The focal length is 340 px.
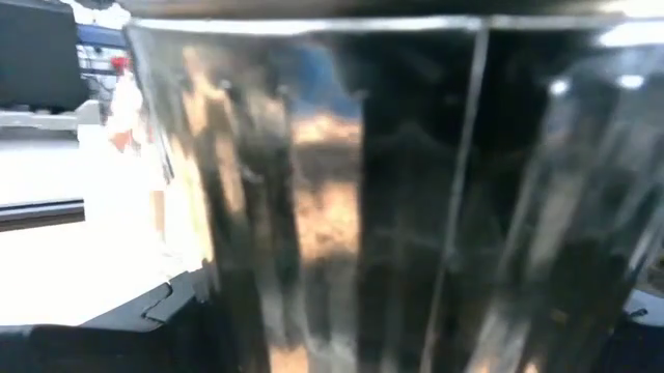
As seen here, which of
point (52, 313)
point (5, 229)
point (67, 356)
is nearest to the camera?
point (67, 356)

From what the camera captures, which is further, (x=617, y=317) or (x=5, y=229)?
(x=5, y=229)

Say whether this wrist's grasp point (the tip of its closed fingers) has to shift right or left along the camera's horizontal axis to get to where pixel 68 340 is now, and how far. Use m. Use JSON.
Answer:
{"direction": "left", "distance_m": 0.042}

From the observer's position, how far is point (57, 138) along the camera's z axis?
6.334 feet

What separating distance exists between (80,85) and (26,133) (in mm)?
399

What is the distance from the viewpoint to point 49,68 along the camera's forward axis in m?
1.853

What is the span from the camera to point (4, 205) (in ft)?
1.077

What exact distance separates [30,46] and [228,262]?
2.480m

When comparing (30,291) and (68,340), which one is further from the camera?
(30,291)

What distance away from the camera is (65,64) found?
6.120ft

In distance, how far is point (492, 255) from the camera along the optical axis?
5.0 cm

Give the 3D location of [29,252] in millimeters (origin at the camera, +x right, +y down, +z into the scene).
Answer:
(-285, 59, 311)

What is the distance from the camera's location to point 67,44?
71.82 inches

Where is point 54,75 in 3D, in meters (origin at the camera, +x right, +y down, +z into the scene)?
(-1.581, -0.649, 1.874)

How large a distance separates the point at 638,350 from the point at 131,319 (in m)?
0.086

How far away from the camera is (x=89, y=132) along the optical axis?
0.826 feet

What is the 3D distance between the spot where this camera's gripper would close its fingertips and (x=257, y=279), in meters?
0.057

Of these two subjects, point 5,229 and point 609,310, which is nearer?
point 609,310

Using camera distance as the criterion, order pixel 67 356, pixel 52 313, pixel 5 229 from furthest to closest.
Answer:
1. pixel 5 229
2. pixel 52 313
3. pixel 67 356

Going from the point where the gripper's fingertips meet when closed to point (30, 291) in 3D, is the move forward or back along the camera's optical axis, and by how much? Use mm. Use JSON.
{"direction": "forward", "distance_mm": 171}

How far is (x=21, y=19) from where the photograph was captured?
1.718 m

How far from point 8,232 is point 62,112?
217.6 centimetres

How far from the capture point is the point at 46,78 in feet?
6.142

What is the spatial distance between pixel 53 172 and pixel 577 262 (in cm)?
215.8

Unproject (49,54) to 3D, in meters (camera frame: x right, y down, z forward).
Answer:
(-1.564, -0.744, 1.822)

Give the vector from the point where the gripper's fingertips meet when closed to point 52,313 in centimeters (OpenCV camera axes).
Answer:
(-23.9, 8.1, 16.0)

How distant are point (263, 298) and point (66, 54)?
2442 millimetres
